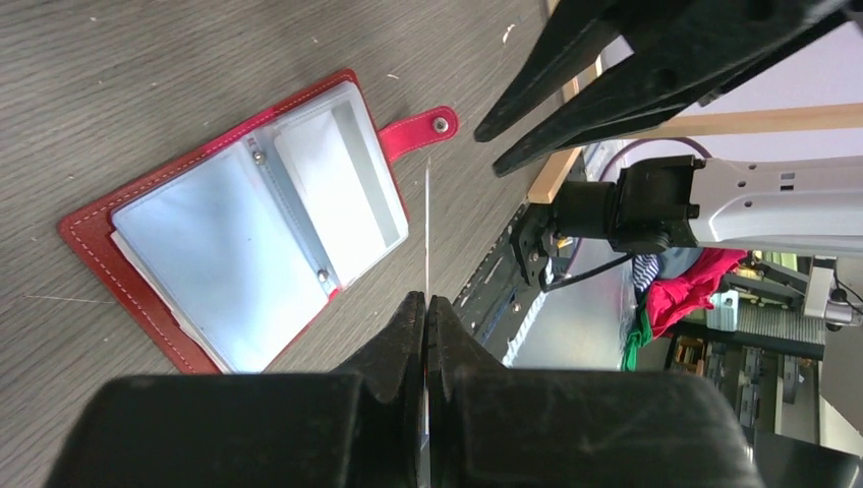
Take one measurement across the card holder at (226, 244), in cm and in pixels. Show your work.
Actual size ≈ 9.8 cm
Edges: (234, 129), (326, 302)
Size in the image = sqrt((326 - 234)^2 + (302 - 129)^2) = 196 px
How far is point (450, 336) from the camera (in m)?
0.099
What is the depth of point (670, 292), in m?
0.884
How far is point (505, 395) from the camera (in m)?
0.033
